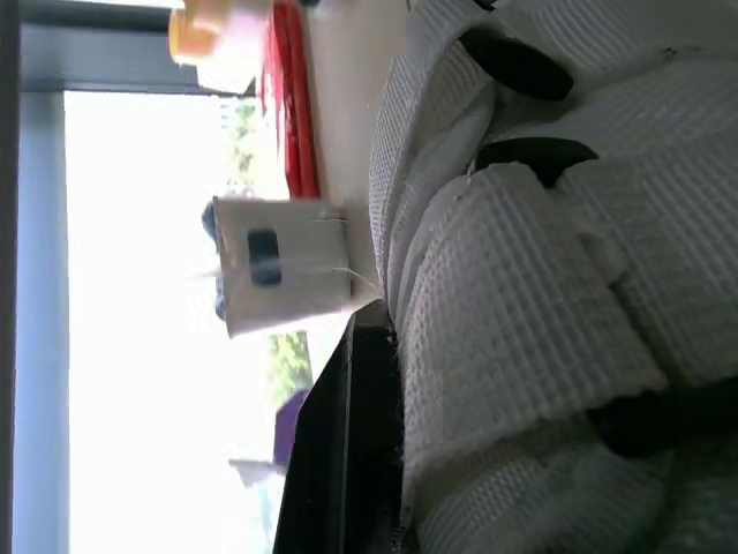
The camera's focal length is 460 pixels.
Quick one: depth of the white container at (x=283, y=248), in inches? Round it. About 12 in
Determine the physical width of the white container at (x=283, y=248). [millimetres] About 88 mm
